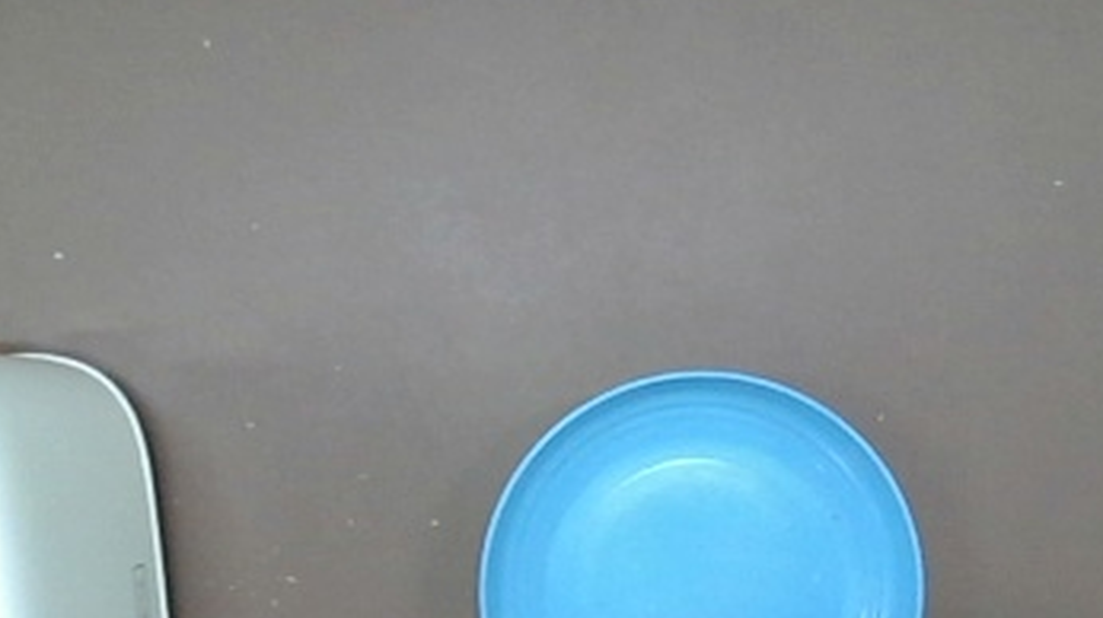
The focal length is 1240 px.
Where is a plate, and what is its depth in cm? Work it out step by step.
Position in the image: (702, 571)
Endpoints: (479, 592), (922, 592)
Size in the image = 922 - 479 = 443 px
True size ~ 19.9 cm
Distance from the camera = focal length * true size / size in the image = 1240 * 19.9 / 443 = 55.7 cm
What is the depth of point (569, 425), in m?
0.548
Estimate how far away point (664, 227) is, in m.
0.569
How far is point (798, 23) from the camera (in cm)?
56.2
